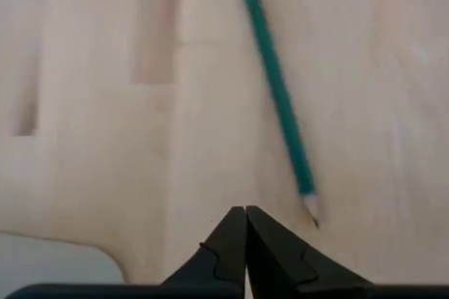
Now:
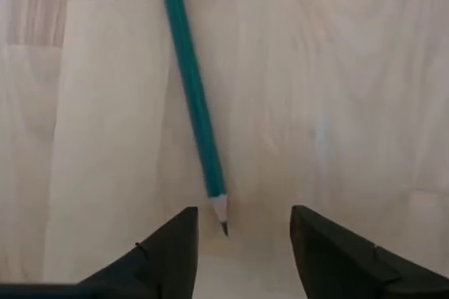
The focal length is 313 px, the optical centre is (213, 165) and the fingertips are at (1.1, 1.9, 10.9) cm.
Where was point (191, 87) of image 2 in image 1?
[281, 106]
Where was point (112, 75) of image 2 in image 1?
[216, 104]
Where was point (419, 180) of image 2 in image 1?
out of view
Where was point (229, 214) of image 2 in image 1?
[320, 211]
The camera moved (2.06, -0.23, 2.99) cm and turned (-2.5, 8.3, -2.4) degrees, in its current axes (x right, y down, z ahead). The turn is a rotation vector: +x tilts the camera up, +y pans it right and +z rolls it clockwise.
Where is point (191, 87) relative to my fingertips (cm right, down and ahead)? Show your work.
Match in image 1: (281, 106)
Lens distortion: small
Without the rotation = (281, 106) rotated by (2.5, -8.3, 2.4) degrees = (238, 95)
Parallax in x = 238 - 191 = 47 px
Pixels from centre = 238 - 213 = 25 px
Depth = (focal length * move right - pixels from centre * move ahead) / parallax = (313 * 2.06 - 25 * 2.99) / 47 = (644.78 - 74.75) / 47 = 570.03 / 47 = 12.1 cm
Right of the camera = (x - centre x) * depth / focal length = (191 - 213) * 12.1 / 313 = -0.9 cm
Down from the camera = (y - centre y) * depth / focal length = (87 - 165) * 12.1 / 313 = -3.0 cm
Offset = (right, down, depth) - fingertips = (-0.9, -3.0, 12.1) - (1.1, 1.9, 10.9) = (-2.0, -4.9, 1.2) cm
Between the fingers? no
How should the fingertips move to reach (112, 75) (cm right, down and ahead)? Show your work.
Match in image 1: (216, 104)
Lens distortion: small
Without the rotation = (216, 104) rotated by (2.5, -8.3, 2.4) degrees = (173, 88)
Parallax in x = 173 - 112 = 61 px
Pixels from centre = 173 - 213 = -40 px
Depth = (focal length * move right - pixels from centre * move ahead) / parallax = (313 * 2.06 - (-40) * 2.99) / 61 = (644.78 - (-119.6)) / 61 = 764.38 / 61 = 12.5 cm
Right of the camera = (x - centre x) * depth / focal length = (112 - 213) * 12.5 / 313 = -4.0 cm
Down from the camera = (y - centre y) * depth / focal length = (75 - 165) * 12.5 / 313 = -3.6 cm
Offset = (right, down, depth) - fingertips = (-4.0, -3.6, 12.5) - (1.1, 1.9, 10.9) = (-5.1, -5.5, 1.6) cm
Between the fingers? no
